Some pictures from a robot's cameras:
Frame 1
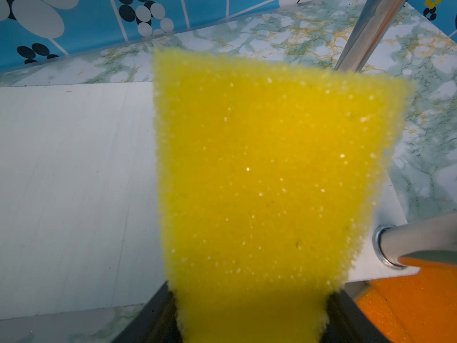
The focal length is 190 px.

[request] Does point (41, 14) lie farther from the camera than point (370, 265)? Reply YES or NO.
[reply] YES
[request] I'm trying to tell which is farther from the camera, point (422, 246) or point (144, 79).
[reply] point (144, 79)
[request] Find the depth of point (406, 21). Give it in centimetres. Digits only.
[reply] 33.6
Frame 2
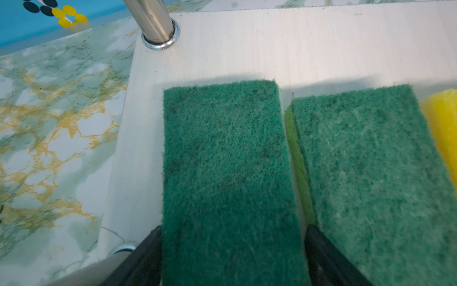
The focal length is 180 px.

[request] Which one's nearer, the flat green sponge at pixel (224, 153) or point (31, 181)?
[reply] flat green sponge at pixel (224, 153)
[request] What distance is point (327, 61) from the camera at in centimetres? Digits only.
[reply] 12.9
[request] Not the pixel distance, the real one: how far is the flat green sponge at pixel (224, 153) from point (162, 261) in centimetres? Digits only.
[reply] 5.6
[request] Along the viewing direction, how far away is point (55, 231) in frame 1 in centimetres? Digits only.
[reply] 17.1
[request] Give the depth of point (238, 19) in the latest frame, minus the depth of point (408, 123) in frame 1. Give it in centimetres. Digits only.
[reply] -11.0
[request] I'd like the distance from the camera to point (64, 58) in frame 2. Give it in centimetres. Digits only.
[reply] 23.2
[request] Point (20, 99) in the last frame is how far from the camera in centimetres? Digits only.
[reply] 22.2
